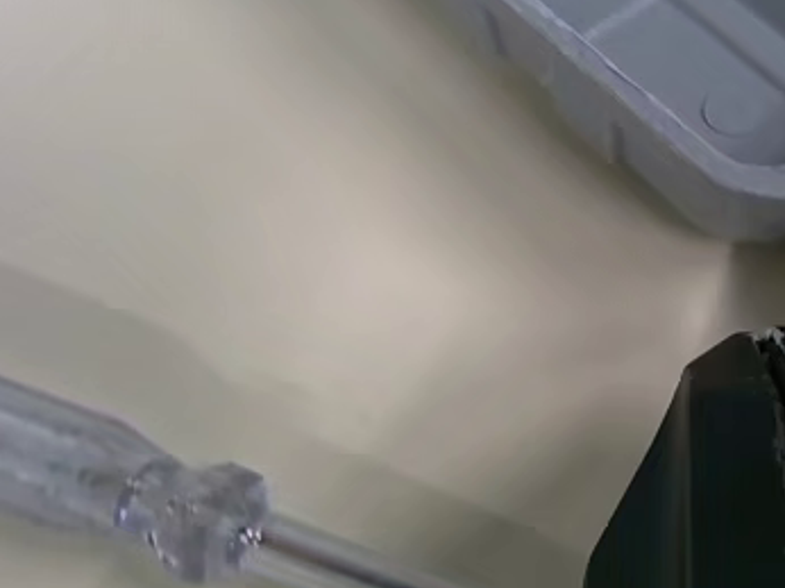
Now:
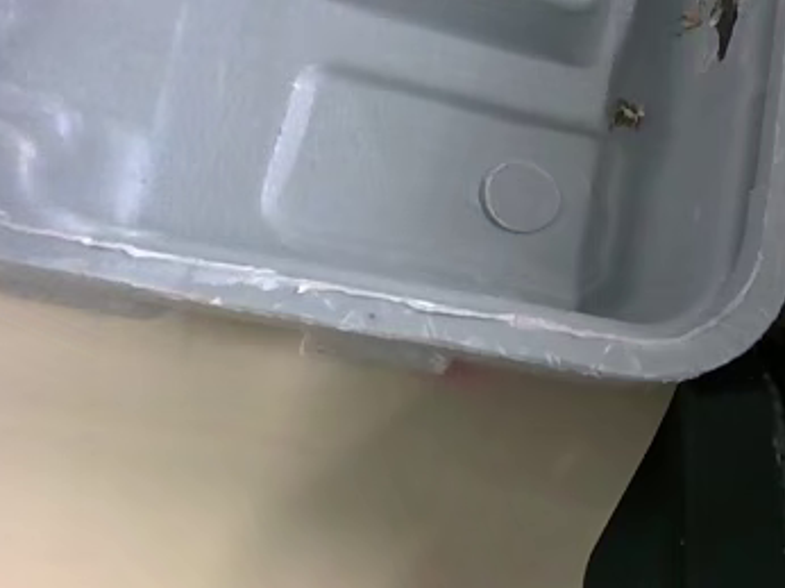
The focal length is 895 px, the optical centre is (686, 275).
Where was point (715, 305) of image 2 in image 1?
moved
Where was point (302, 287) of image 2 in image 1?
moved
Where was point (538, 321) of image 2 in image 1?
moved
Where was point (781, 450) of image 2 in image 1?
on the gripper
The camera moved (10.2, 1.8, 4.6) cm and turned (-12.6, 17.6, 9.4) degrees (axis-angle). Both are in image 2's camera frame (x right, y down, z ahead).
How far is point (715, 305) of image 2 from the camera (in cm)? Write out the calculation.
In image 1: it moved, so can't triangulate
Depth ≈ 7.6 cm
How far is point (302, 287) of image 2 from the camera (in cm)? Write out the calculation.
In image 1: it moved, so can't triangulate
Depth ≈ 6.7 cm
